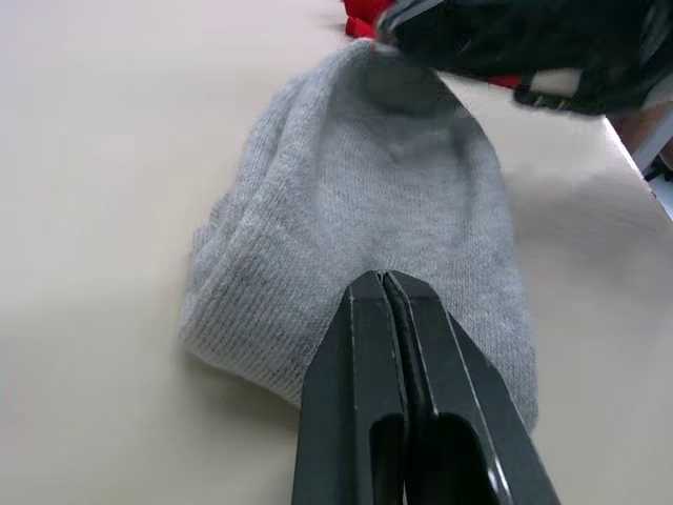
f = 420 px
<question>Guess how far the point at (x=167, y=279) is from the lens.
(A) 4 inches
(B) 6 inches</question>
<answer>A</answer>
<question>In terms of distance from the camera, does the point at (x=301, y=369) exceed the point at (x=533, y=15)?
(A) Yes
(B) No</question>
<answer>B</answer>
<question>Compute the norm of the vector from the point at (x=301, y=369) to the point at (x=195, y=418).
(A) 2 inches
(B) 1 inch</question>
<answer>B</answer>
